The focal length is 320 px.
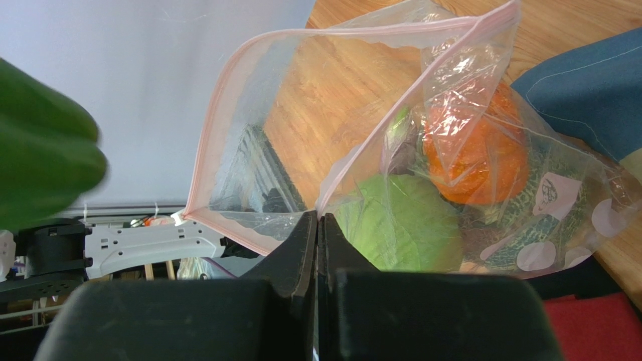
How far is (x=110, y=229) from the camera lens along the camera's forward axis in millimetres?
477

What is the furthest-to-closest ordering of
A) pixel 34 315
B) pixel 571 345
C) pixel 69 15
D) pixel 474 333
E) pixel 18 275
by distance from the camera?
1. pixel 34 315
2. pixel 69 15
3. pixel 18 275
4. pixel 571 345
5. pixel 474 333

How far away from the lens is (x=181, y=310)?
32 millimetres

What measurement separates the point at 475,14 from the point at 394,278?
0.42 m

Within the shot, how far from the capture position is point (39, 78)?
56.3 centimetres

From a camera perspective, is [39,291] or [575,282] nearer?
[575,282]

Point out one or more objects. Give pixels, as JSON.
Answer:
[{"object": "orange pumpkin", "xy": [482, 166]}, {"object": "pale pink zipper", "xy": [361, 28]}, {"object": "pale green cabbage", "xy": [399, 226]}, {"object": "clear zip-top bag", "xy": [301, 113]}]

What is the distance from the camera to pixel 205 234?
1.755 ft

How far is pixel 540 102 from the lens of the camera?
0.24 meters

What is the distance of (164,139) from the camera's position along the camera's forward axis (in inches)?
29.39

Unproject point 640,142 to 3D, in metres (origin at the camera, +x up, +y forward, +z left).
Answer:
(0.022, 0.188, -0.190)

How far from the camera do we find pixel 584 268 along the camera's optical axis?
27.2 cm

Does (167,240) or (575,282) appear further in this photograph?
(167,240)

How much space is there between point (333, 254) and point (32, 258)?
50.1 centimetres

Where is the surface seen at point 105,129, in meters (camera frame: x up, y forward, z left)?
(0.105, 0.675, 0.445)

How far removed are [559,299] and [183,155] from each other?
77.0cm

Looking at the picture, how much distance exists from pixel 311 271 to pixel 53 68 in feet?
2.29

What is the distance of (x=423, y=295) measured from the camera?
32 mm
